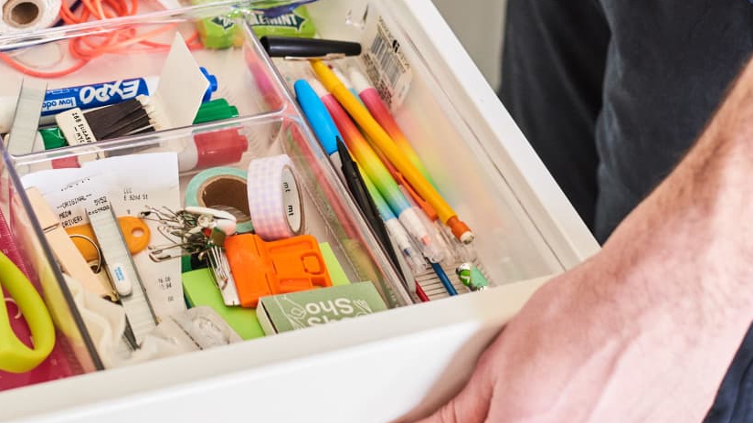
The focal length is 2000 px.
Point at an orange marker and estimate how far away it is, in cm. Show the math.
Position in the image: (391, 149)
Edge pixels: (312, 60), (469, 240)
Apparent span = sqrt((469 - 312)^2 + (240 - 60)^2) = 239 px
Real span ≈ 14.4 cm
Distance from the camera = focal length * real span / apparent span = 2000 * 14.4 / 239 = 120.5 cm
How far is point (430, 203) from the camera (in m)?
1.173
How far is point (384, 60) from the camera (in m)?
1.244
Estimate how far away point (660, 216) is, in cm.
101.1
